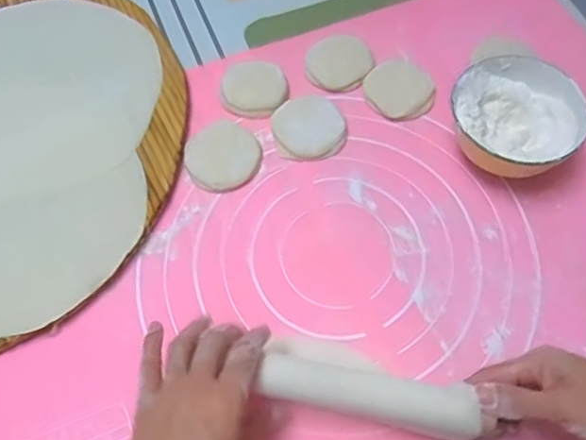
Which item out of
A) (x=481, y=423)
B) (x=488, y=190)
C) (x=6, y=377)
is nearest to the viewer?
(x=481, y=423)

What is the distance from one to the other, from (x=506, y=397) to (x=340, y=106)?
328 mm

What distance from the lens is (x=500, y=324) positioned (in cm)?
46.3

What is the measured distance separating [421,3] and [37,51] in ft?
1.358

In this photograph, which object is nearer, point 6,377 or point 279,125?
point 6,377

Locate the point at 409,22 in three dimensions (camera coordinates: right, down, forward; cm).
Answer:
(12.9, -21.9, 62.7)

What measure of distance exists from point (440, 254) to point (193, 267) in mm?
218

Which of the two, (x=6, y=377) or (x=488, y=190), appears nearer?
(x=6, y=377)

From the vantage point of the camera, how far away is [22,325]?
472 mm

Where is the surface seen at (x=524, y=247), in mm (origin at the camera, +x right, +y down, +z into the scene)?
(206, 25, 494)

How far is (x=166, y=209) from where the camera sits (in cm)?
52.5

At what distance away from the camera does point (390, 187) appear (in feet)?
1.728

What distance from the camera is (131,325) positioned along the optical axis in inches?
18.85

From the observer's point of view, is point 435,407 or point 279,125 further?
point 279,125

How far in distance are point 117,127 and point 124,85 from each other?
0.050 meters

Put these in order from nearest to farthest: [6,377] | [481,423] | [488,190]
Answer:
[481,423], [6,377], [488,190]

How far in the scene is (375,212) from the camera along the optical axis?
51.5 centimetres

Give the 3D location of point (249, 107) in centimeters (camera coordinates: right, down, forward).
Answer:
(-4.3, -11.2, 56.9)

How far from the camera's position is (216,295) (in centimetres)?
48.9

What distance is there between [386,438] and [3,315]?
12.73 inches

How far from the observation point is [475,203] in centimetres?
51.8

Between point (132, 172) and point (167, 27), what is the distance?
0.199 metres

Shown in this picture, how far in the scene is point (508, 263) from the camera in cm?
48.6
